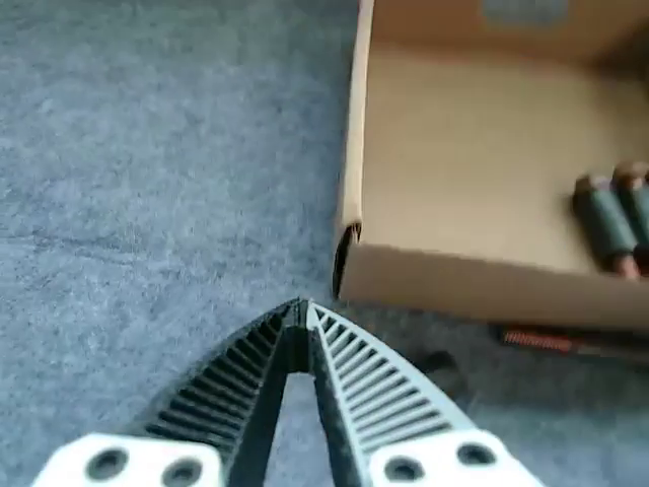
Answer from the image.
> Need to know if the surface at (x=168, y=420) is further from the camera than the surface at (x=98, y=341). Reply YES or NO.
NO
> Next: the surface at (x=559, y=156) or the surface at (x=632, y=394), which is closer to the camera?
surface at (x=632, y=394)
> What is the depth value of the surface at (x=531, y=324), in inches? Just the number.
7.2
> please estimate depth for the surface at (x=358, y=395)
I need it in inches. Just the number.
3.6
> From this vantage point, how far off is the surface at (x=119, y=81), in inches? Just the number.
9.8
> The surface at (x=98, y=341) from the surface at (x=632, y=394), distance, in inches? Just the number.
8.1
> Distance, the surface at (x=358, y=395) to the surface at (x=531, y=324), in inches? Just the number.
4.7
